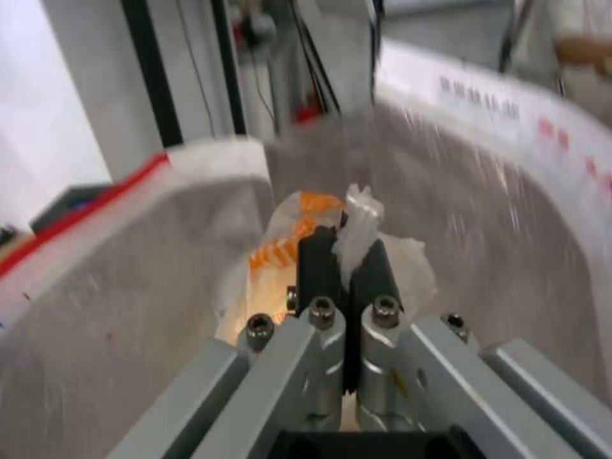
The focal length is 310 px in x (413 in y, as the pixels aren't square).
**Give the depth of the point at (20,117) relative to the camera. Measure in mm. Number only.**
680

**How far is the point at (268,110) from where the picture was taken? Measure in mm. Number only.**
1903

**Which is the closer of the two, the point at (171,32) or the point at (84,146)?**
point at (84,146)

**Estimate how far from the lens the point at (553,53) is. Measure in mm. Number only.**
1455

